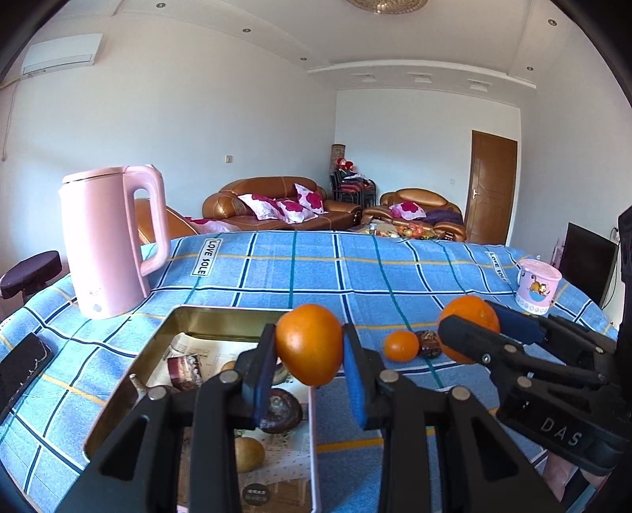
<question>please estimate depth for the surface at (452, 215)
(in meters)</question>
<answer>The depth of the surface at (452, 215) is 3.0 m.</answer>
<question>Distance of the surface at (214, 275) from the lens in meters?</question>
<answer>The z-distance from the camera to the surface at (214, 275) is 0.4 m.</answer>
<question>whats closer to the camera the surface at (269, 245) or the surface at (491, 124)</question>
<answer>Looking at the surface at (269, 245) and the surface at (491, 124), what sits nearer the lens is the surface at (269, 245).</answer>
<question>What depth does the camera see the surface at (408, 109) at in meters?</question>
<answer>Relative to the camera, the surface at (408, 109) sits at a depth of 3.3 m.</answer>
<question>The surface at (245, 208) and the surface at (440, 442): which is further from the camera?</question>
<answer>Comparing the surface at (440, 442) and the surface at (245, 208), the more distant object is the surface at (245, 208).</answer>
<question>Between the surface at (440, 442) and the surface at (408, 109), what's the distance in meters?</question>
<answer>Taking depth into account, the surface at (440, 442) and the surface at (408, 109) are 4.7 m apart.</answer>
